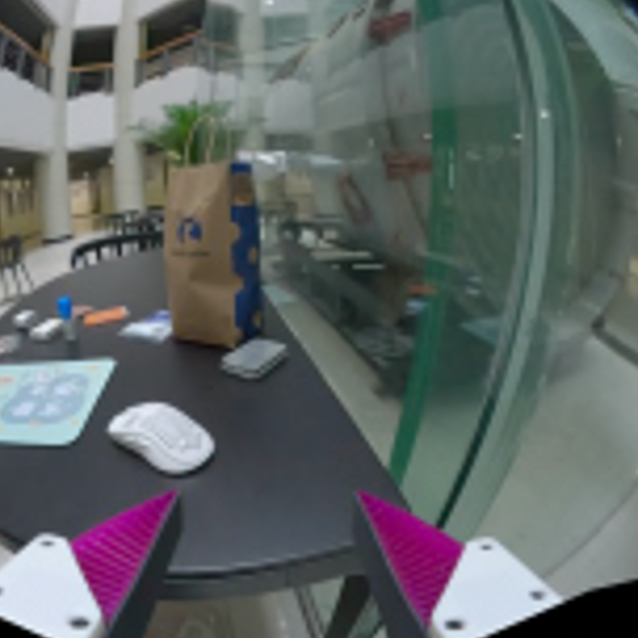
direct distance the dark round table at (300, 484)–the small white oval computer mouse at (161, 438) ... 14.2 cm
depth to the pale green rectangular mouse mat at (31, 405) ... 37.2 cm
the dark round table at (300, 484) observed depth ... 30.7 cm
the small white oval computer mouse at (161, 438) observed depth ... 31.9 cm
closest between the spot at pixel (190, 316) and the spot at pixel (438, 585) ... The spot at pixel (438, 585)
